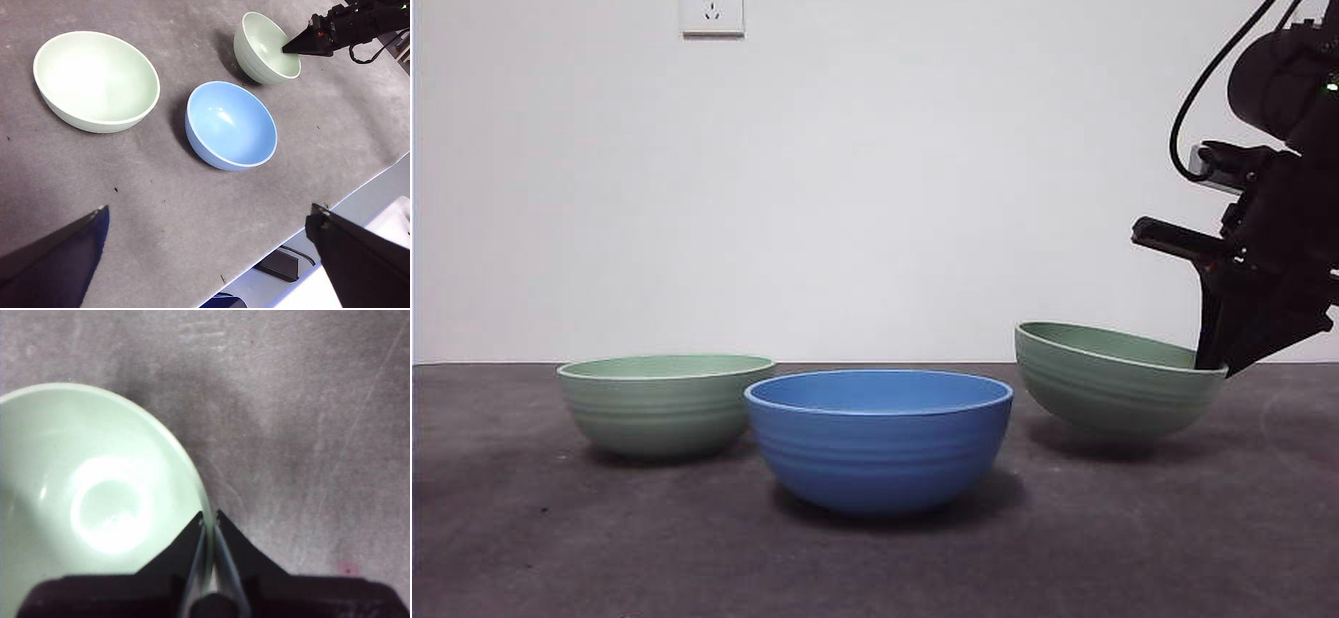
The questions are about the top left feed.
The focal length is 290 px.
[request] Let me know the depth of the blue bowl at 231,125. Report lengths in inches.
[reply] Approximately 17.9in.
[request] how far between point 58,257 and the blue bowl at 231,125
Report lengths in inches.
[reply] Approximately 15.3in.
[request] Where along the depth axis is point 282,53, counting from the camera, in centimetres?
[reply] Approximately 56.5cm.
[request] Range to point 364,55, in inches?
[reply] Approximately 32.1in.
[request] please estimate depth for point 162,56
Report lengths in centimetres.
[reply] Approximately 48.8cm.
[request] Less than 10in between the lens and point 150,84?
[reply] No.
